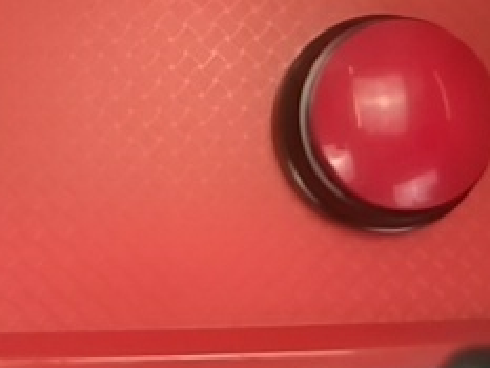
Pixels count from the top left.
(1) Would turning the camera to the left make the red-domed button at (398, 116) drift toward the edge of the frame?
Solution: Yes
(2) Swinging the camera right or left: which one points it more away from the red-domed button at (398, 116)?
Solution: Left
